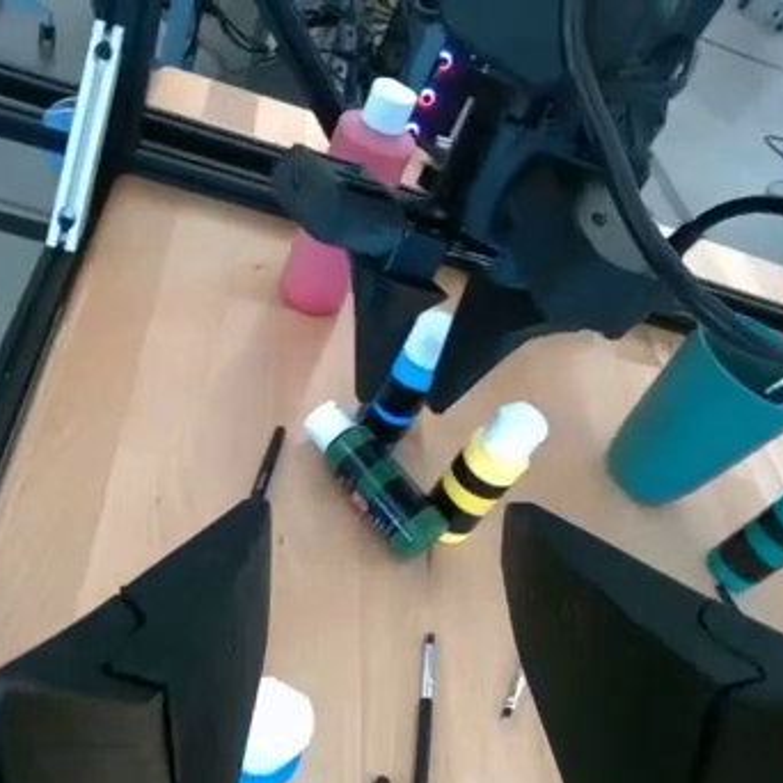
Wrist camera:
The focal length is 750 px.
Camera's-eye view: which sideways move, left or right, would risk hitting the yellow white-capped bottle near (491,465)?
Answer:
right
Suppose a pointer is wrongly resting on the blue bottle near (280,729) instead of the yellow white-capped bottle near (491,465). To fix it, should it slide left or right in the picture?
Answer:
right
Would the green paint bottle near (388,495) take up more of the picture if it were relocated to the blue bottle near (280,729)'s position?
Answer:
yes
